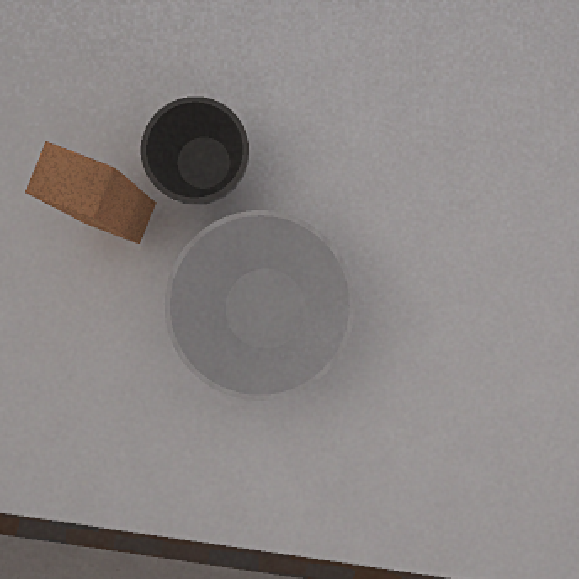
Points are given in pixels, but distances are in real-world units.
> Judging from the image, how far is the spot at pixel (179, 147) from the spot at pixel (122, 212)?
About 89mm.
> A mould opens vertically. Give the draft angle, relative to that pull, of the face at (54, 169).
About 90°.
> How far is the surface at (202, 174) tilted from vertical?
About 90°.
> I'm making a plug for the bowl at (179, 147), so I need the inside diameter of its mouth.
About 73mm.
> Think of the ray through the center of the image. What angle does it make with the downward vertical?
About 7°.
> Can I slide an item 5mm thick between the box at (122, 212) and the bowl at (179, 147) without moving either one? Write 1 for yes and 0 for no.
1
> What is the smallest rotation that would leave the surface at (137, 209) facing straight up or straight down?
About 90°.
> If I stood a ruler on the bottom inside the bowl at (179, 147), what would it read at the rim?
About 36mm.
